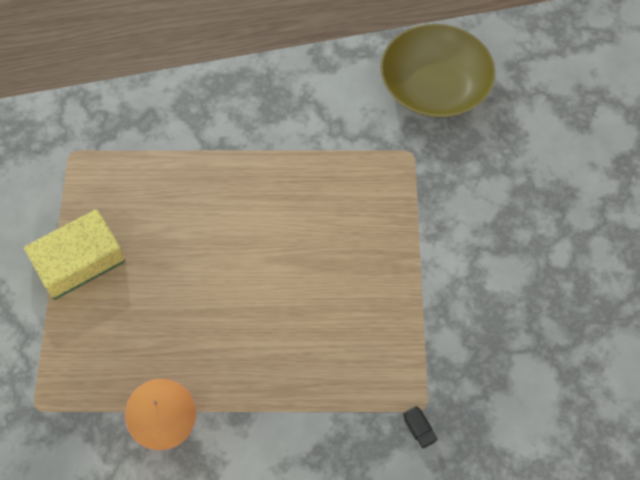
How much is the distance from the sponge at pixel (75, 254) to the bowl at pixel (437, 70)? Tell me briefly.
I get 0.52 m.

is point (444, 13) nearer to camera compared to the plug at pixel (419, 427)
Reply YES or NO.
NO

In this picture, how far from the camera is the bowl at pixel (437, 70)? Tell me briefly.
Looks like 1.27 m.

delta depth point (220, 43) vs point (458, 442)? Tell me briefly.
It's 1.22 m deeper.

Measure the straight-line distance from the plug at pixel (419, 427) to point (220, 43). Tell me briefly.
I'd say 1.43 m.

